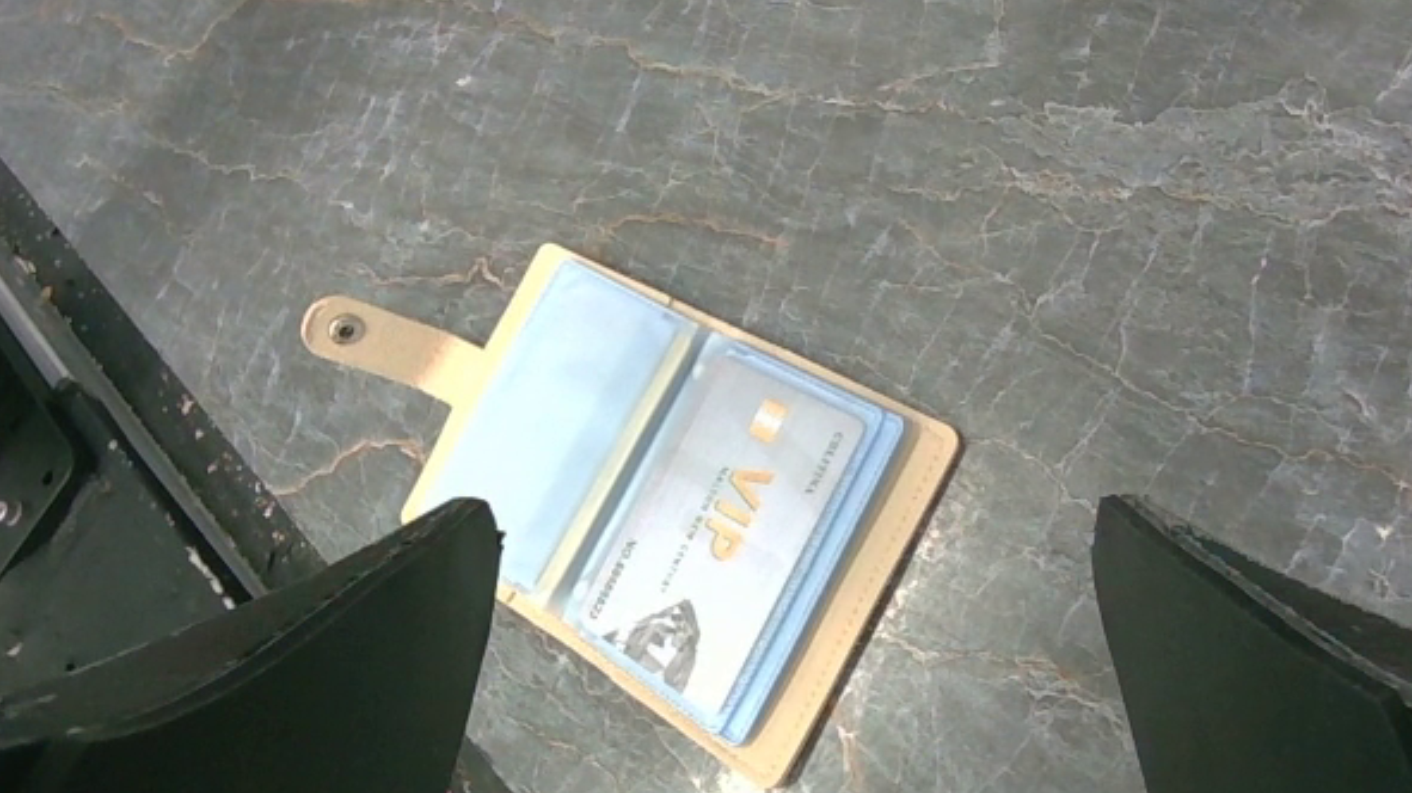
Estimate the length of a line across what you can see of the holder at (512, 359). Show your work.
Real size: about 10.3 cm
Edge pixels: (516, 611), (678, 301)
Apparent size = sqrt((678 - 516)^2 + (611 - 301)^2) = 350 px
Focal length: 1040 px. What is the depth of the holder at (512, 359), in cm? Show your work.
Distance = focal length * real size / apparent size = 1040 * 10.3 / 350 = 30.6 cm
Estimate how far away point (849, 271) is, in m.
0.297
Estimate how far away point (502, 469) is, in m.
0.319
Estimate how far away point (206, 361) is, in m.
0.401
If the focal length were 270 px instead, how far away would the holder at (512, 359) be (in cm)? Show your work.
Distance = focal length * real size / apparent size = 270 * 10.3 / 350 = 7.9 cm
